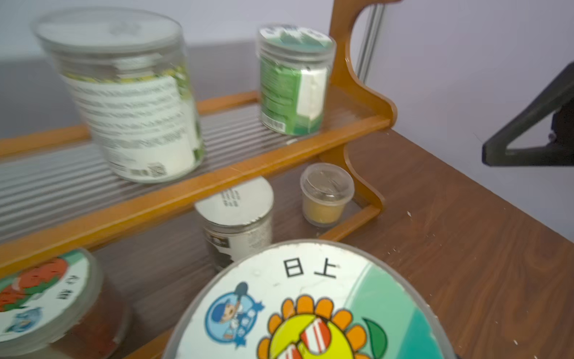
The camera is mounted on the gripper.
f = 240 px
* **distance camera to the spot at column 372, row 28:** 67 cm
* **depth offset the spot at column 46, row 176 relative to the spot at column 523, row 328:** -8 cm
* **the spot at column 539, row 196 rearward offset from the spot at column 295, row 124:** 17 cm
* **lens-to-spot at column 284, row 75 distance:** 25 cm
